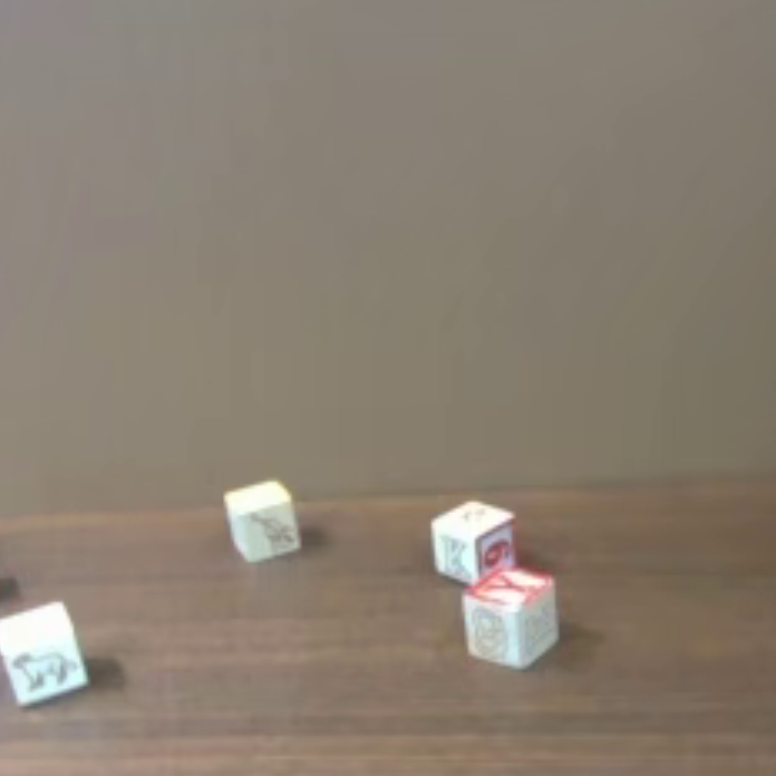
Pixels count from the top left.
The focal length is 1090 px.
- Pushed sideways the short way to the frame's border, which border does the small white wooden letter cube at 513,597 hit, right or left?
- Right.
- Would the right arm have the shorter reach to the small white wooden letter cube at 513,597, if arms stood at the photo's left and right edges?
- Yes.
